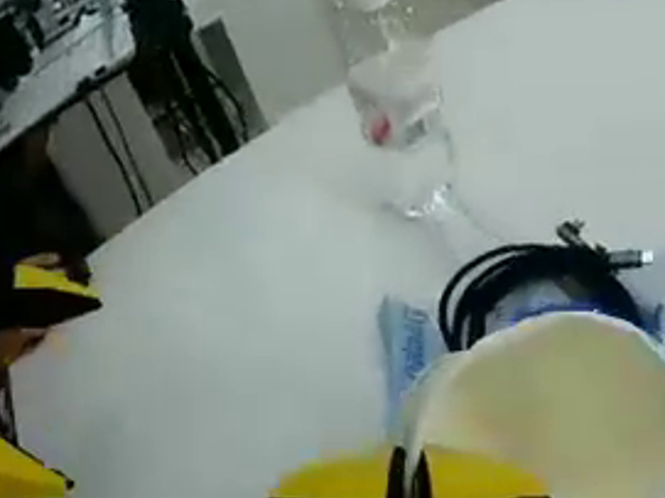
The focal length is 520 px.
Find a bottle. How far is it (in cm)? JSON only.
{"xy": [393, 87], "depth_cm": 31.2}
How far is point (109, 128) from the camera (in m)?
1.584
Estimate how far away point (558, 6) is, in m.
0.642
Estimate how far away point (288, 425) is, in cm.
27.3
